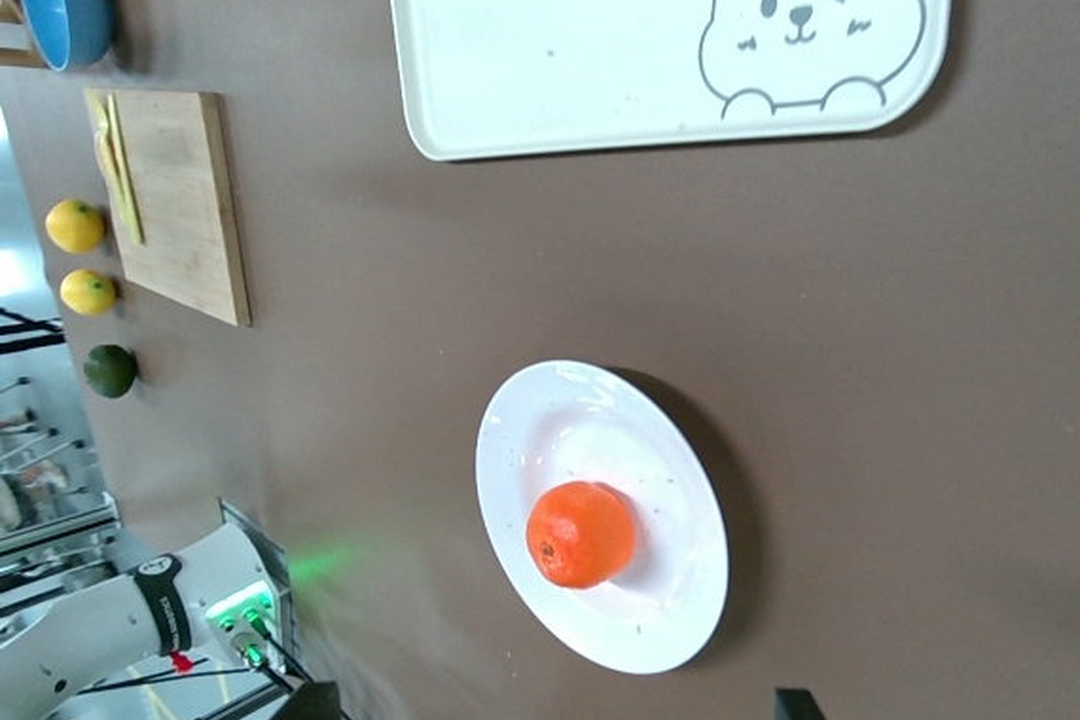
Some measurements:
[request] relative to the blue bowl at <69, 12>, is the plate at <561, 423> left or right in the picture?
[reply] right
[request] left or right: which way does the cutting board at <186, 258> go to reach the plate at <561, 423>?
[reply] right
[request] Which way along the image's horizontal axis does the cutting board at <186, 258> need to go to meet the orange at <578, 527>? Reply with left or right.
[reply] right
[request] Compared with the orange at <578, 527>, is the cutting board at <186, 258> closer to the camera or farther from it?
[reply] farther
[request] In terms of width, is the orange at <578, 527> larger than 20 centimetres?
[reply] no
